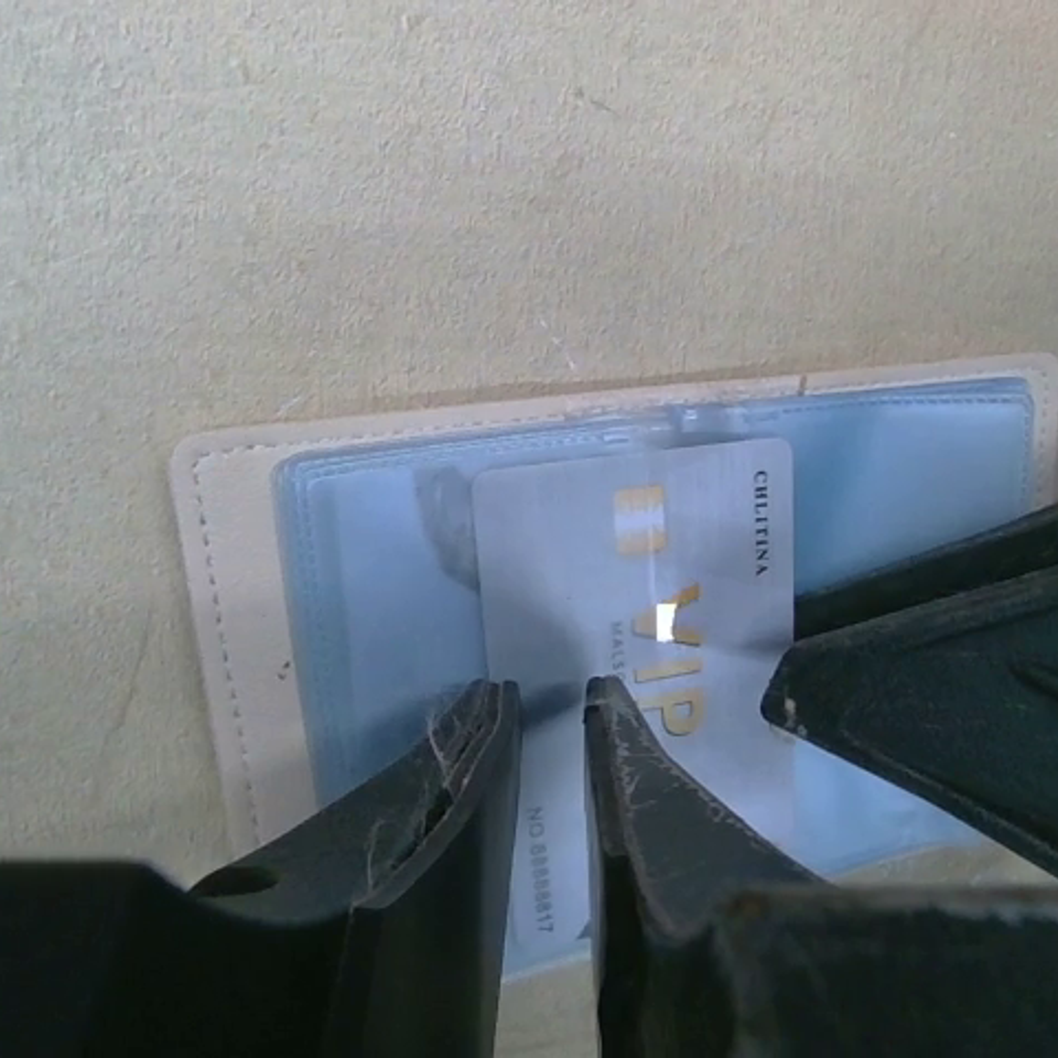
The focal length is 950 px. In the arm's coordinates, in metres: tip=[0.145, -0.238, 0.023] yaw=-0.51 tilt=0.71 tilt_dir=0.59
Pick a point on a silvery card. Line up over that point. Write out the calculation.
Silvery card: pixel (635, 594)
Going straight down, the gripper lands at: (531, 679)
Error right in the picture ≈ 0.019 m
Error up in the picture ≈ 0.013 m
Picture right, in the arm's axes = (cos(yaw), sin(yaw)) = (cos(-0.51), sin(-0.51)) = (0.873, -0.488)
Picture up, in the arm's axes = (-sin(yaw), cos(yaw)) = (0.488, 0.873)
Move = error right · picture right + error up · picture up = 0.019 · (0.873, -0.488) + 0.013 · (0.488, 0.873) = (0.023, 0.002) m
New position = tip + move = (0.145, -0.238) + (0.023, 0.002) = (0.168, -0.236) m
Distance to move = √(0.023² + 0.002²) = 0.023 m
Already lined up (within 0.02 m)? 0.023 ≥ 0.02, so no
